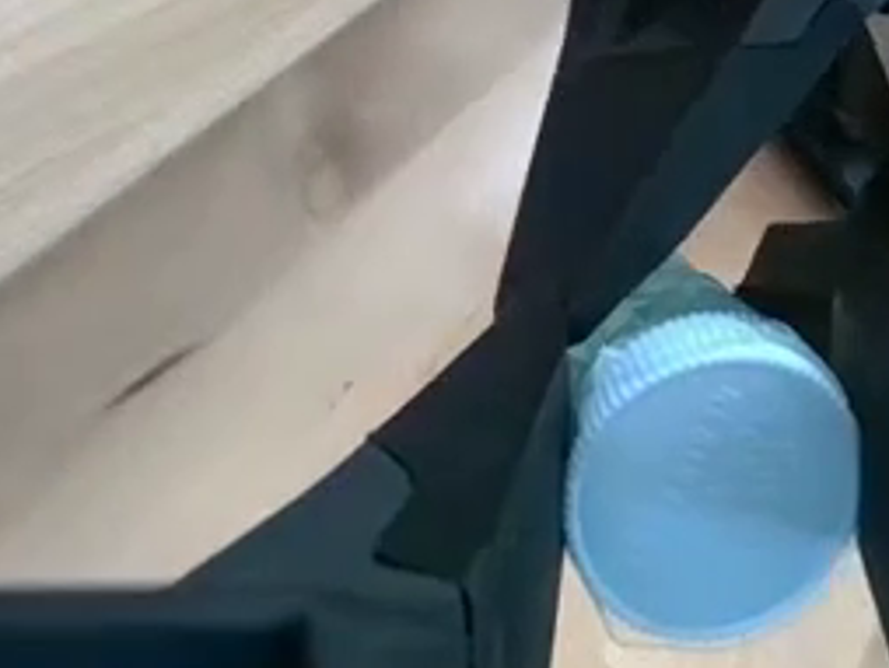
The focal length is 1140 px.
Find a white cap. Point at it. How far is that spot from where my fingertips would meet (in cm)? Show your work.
Where the fingertips would meet: pixel (717, 361), depth ≈ 10.9 cm
White cap: pixel (712, 473), depth ≈ 9.2 cm
Forward = object depth − fingertip depth = 9.2 − 10.9 = -1.7 cm
Right of the fingertips ≈ -0.2 cm
Down from the fingertips ≈ 0.6 cm
Straight-line distance = √(forward² + right² + down²) = √((-1.7)² + (-0.2)² + 0.6²) = 1.8 cm
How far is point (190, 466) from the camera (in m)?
0.272
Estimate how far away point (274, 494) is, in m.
0.283
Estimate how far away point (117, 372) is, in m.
0.270
